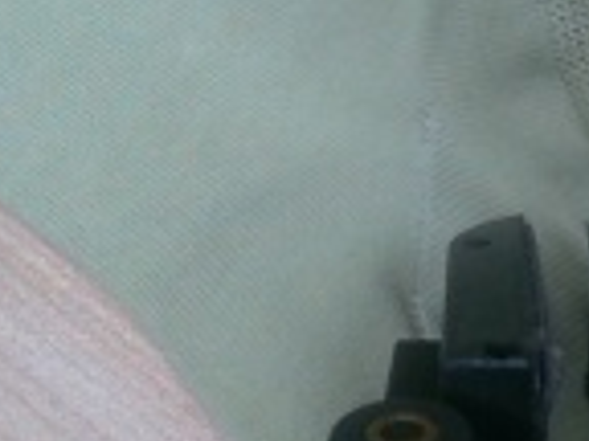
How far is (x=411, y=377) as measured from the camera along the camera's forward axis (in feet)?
0.262

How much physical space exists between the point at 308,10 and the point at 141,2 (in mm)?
20

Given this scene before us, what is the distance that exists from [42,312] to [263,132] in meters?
0.042

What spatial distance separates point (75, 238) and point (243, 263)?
0.112 feet

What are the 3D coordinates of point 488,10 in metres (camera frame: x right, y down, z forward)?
(0.022, -0.023, 0.097)

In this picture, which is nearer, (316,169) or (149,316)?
(316,169)

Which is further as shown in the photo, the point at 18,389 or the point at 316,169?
the point at 18,389

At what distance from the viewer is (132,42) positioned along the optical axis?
109mm

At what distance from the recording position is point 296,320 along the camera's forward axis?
97mm

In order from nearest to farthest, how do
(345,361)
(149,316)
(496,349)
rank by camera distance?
(496,349) → (345,361) → (149,316)

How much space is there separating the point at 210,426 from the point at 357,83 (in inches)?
1.85

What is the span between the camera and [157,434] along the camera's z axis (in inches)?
4.64

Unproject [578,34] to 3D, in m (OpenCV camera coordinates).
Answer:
(0.031, -0.020, 0.094)

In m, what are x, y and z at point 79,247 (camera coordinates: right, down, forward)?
(-0.027, 0.004, 0.125)

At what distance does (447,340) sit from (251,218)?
32 millimetres

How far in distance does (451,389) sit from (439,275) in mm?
23

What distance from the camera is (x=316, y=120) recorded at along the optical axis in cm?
10.1

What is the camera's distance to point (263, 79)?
0.341ft

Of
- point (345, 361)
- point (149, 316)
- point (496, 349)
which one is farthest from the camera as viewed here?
point (149, 316)

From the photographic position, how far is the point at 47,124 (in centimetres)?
12.9

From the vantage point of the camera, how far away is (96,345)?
12.2cm

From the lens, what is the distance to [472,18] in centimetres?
9.7
